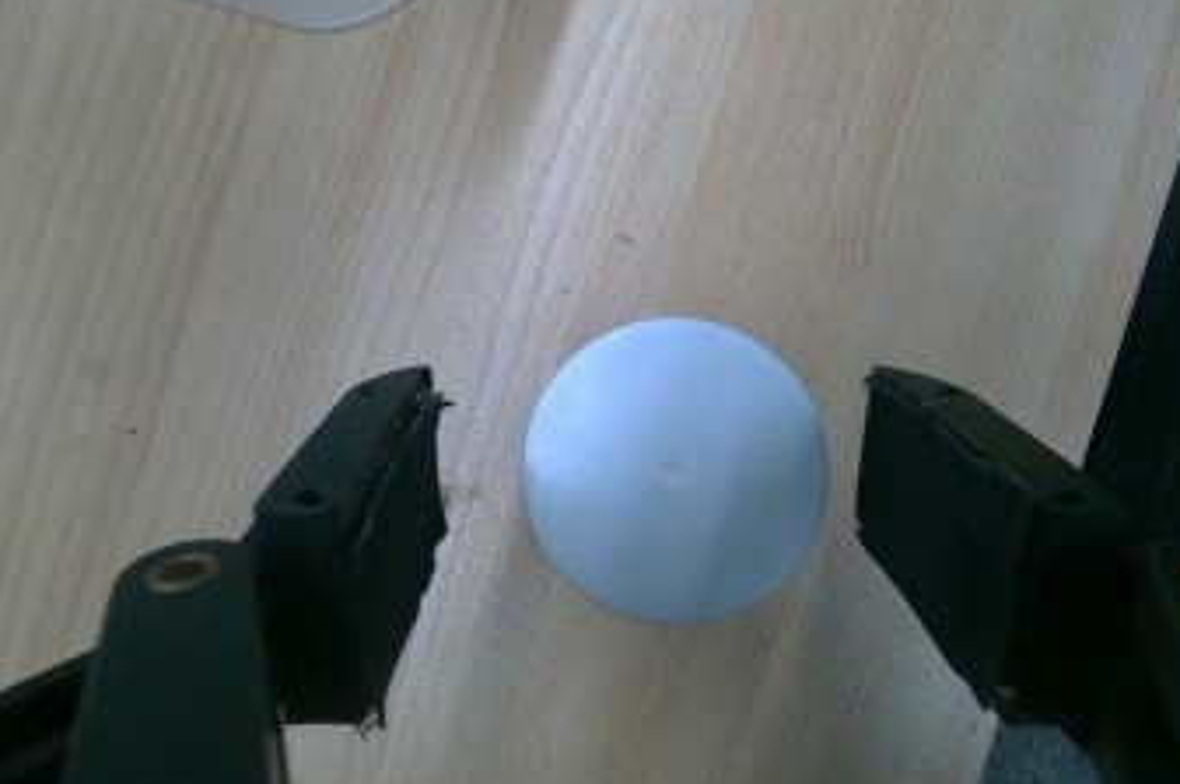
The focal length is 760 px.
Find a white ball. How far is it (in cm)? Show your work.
Location: (677, 446)
Edges: (675, 320), (675, 621)
Size in pixels = 621 - 320 = 301 px
Physical size ~ 3.9 cm
Depth = focal length * physical size / size in pixels = 760 * 3.9 / 301 = 9.8 cm
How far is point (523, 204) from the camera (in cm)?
15.6
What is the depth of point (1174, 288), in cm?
22.9
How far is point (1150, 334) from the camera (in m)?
0.23
